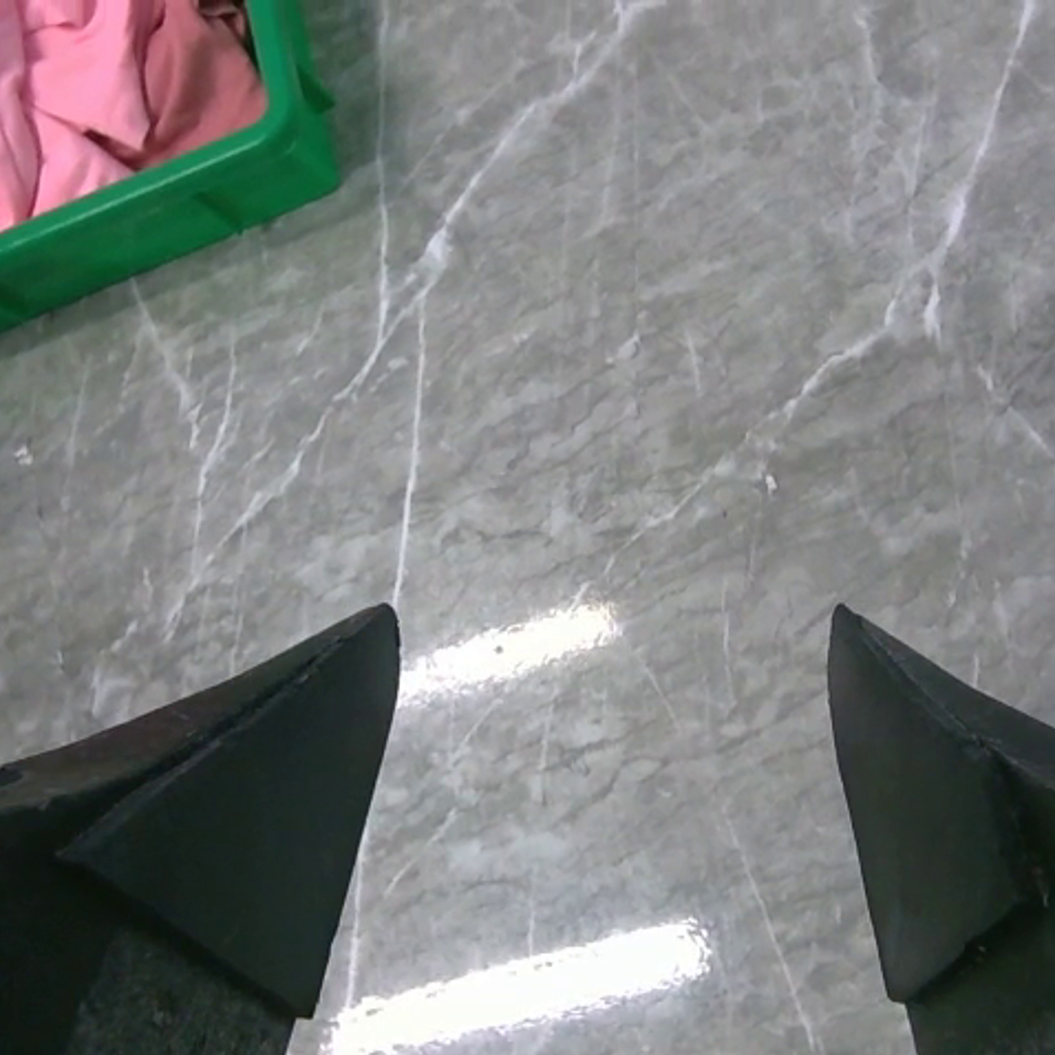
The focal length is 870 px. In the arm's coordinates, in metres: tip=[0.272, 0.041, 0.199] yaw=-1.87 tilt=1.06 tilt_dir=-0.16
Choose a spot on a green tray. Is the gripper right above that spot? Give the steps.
Green tray: pixel (272, 166)
Going straight down, the gripper lands at: (752, 653)
Gap right in the picture: about -0.197 m
Gap up in the picture: about 0.207 m
Picture right, in the arm's axes = (cos(yaw), sin(yaw)) = (cos(-1.87), sin(-1.87)) = (-0.295, -0.956)
Picture up, in the arm's axes = (-sin(yaw), cos(yaw)) = (0.956, -0.295)
Move = gap right * picture right + gap up * picture up = -0.197 * (-0.295, -0.956) + 0.207 * (0.956, -0.295) = (0.256, 0.127) m
Target = tip + move = (0.272, 0.041) + (0.256, 0.127) = (0.528, 0.168) m
Length of the move = sqrt(0.256^2 + 0.127^2) = 0.286 m
Lined up (within 0.02 m)? 0.286 >= 0.02, so no
